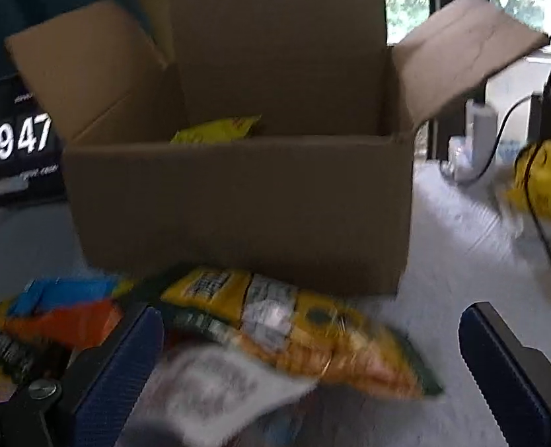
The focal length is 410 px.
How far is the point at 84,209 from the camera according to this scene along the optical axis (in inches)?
11.91

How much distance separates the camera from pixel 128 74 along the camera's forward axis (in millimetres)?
400

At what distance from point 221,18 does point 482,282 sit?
40.4 cm

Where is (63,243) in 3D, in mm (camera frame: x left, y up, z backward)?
(238, -26, -413)

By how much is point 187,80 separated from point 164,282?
1.063ft

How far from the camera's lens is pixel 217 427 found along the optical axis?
0.437 feet

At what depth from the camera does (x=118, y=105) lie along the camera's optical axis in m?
0.376

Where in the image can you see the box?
(243, 183)

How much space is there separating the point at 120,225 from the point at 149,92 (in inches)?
7.91

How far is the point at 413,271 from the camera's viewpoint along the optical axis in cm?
32.2

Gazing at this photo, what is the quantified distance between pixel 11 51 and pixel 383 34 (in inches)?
15.15

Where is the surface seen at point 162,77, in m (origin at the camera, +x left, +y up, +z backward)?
(0.139, 0.174, -0.460)

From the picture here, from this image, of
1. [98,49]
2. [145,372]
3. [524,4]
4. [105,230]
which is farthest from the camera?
[524,4]

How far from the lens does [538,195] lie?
0.954 ft

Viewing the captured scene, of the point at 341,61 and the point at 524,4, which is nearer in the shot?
the point at 341,61

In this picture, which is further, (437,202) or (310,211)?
(437,202)

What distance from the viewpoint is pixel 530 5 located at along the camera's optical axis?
58.44 inches

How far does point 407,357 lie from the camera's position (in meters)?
0.205
